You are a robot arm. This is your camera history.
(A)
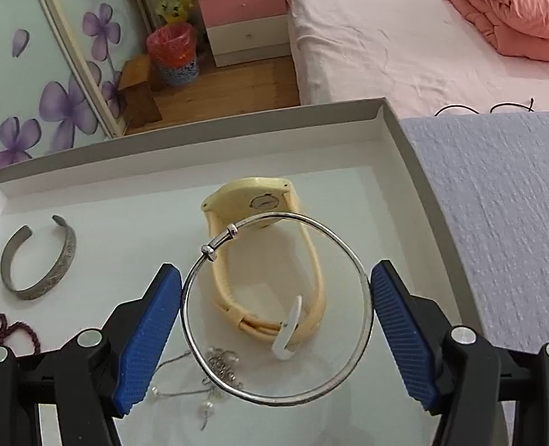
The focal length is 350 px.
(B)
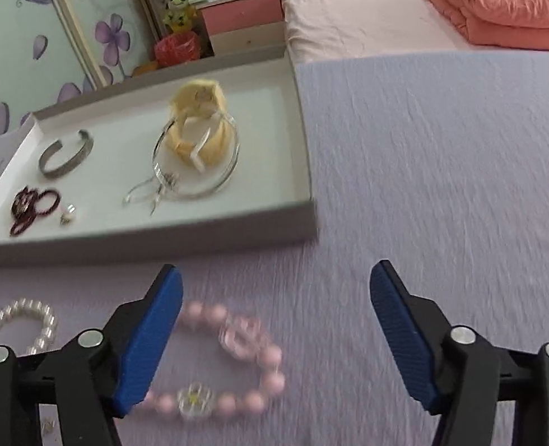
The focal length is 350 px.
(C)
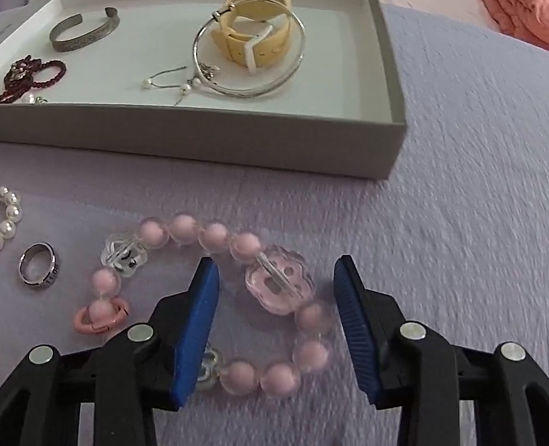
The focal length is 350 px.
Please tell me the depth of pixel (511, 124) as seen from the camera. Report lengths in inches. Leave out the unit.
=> 7.1
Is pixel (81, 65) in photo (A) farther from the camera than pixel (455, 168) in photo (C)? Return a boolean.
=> true
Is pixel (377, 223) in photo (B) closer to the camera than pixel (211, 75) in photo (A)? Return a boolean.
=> true
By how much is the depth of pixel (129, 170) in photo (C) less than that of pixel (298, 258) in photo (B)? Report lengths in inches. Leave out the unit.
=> 1.5
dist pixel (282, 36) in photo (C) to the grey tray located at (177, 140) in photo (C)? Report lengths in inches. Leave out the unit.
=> 3.7
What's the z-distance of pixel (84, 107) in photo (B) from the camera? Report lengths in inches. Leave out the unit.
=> 13.4
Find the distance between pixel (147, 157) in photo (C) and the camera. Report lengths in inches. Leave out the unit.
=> 6.4
